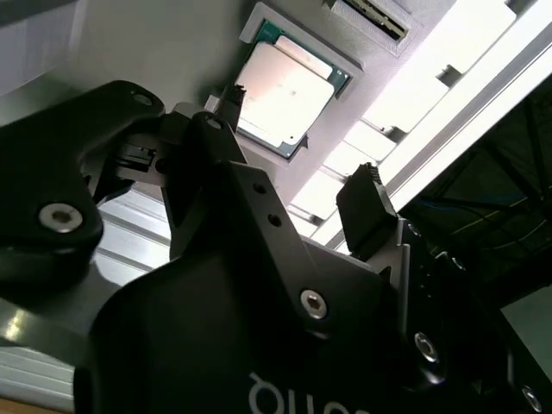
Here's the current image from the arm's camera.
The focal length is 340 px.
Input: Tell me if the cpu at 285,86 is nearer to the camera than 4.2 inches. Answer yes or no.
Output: No
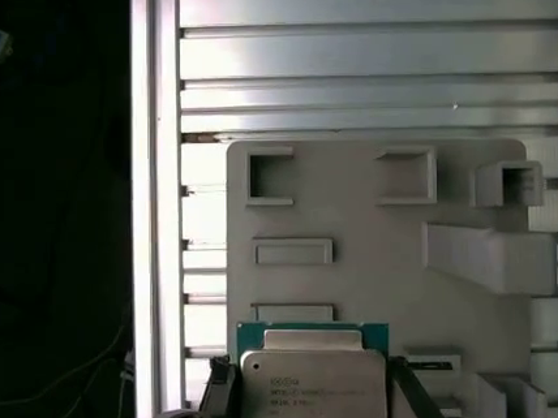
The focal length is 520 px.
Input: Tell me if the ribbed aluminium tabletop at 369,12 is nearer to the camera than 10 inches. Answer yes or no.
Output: No
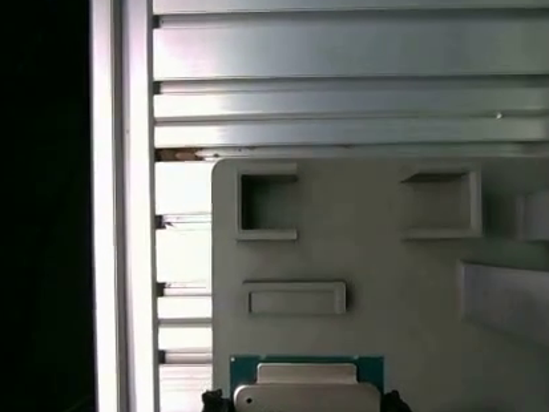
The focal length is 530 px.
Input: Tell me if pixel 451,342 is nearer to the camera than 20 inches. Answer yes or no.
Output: Yes
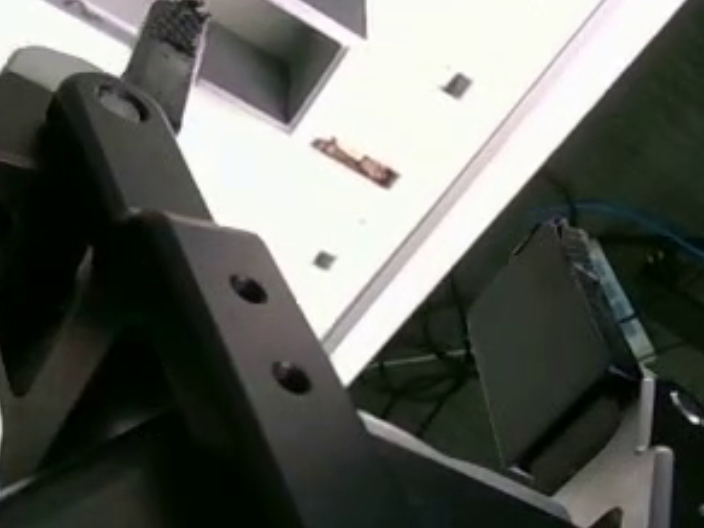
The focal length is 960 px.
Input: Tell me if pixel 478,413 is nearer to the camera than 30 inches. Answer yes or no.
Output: No
